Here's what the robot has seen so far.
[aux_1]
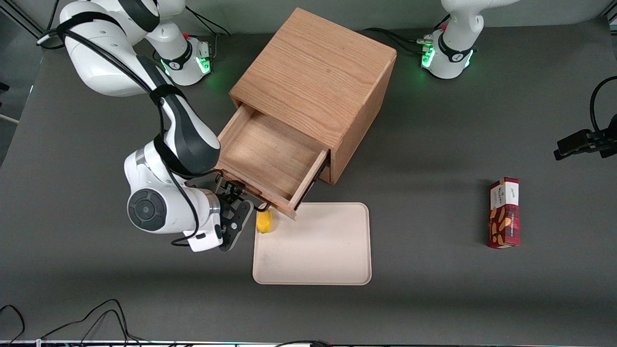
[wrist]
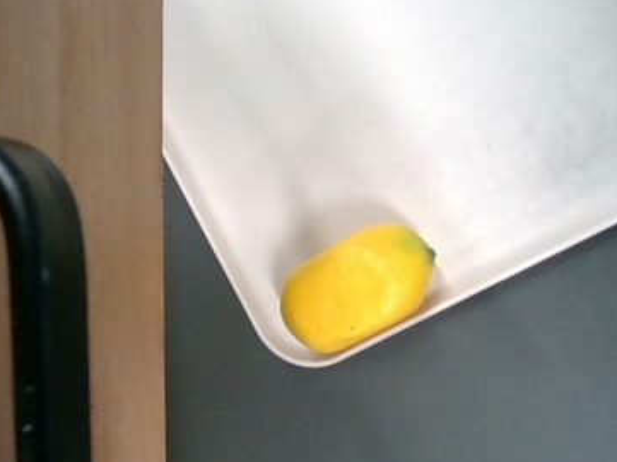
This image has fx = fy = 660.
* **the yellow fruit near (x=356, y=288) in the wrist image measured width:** 2 inches.
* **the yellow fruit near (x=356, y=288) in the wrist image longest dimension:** 3 inches.
